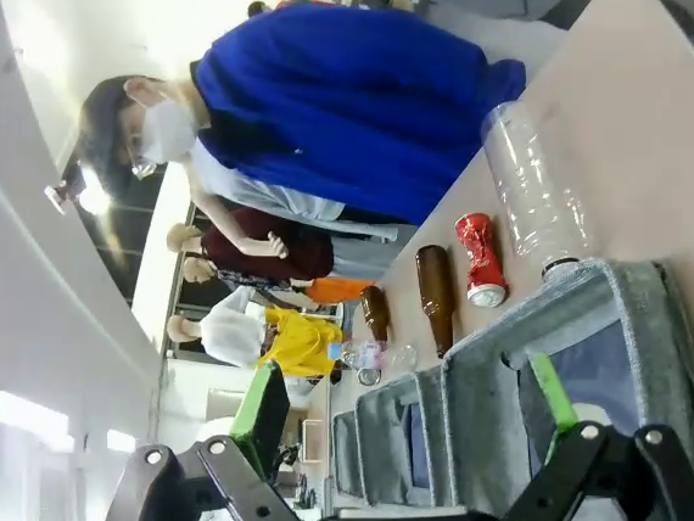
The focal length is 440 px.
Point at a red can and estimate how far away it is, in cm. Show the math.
Position in the image: (481, 259)
Edge pixels: (474, 213), (490, 306)
Size in pixels = √((490 - 474)² + (306 - 213)²) = 94 px
Physical size ≈ 13.0 cm
Depth = focal length × physical size / size in pixels = 440 × 13.0 / 94 = 60.9 cm
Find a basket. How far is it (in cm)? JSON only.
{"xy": [623, 318], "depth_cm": 26.9}
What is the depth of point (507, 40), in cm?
234.8
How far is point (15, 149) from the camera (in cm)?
247.0
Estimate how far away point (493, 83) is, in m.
0.740
